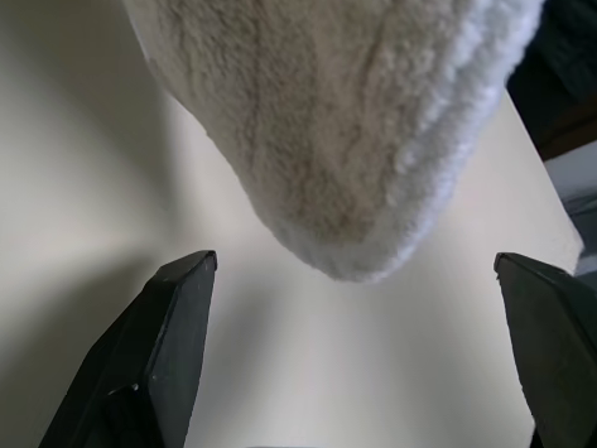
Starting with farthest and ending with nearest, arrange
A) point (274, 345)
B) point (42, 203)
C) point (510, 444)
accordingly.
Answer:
point (510, 444), point (274, 345), point (42, 203)

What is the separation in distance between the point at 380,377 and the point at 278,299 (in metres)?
0.07

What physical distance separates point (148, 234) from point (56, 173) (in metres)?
0.03

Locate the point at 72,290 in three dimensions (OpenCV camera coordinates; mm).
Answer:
(-57, 17, 126)

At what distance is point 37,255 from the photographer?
0.399 ft

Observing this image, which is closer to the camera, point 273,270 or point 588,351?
point 588,351

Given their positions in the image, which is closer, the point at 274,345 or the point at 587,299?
the point at 587,299

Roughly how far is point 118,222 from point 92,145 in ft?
0.07

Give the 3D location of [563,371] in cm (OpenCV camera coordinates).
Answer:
(4.6, 2.6, 8.6)

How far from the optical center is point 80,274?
0.422 feet

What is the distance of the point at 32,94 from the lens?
13.0 centimetres

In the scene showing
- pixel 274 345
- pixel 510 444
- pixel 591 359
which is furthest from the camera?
pixel 510 444

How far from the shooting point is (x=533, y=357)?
9.8 cm

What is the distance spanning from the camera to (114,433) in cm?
7.6

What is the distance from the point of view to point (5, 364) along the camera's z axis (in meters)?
0.11

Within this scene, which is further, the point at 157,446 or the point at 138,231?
the point at 138,231

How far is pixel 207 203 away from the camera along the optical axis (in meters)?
0.17

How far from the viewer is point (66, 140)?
134 mm

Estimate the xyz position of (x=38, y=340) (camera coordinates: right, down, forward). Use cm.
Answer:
(-6.0, 2.7, 11.6)

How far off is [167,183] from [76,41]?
49mm

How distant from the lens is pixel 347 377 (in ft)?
0.65

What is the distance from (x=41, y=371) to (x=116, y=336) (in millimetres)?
43
